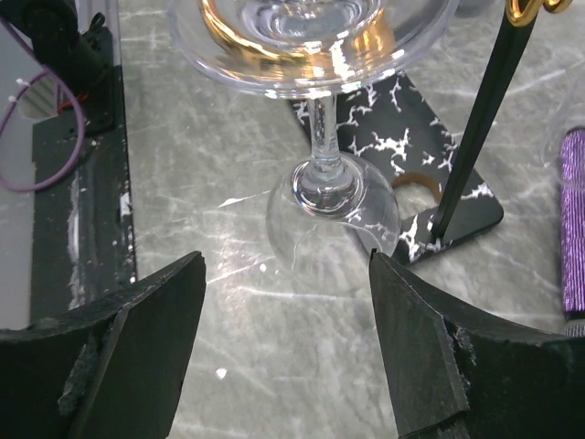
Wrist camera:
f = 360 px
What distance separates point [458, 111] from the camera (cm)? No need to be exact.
Somewhere near 42 cm.

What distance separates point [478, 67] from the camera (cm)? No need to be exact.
Somewhere near 44 cm.

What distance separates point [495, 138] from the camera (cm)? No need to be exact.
Somewhere near 40 cm.

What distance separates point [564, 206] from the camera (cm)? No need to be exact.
Somewhere near 34 cm.

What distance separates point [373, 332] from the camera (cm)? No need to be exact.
Somewhere near 33 cm.

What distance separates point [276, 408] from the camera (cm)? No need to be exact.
Somewhere near 32 cm.

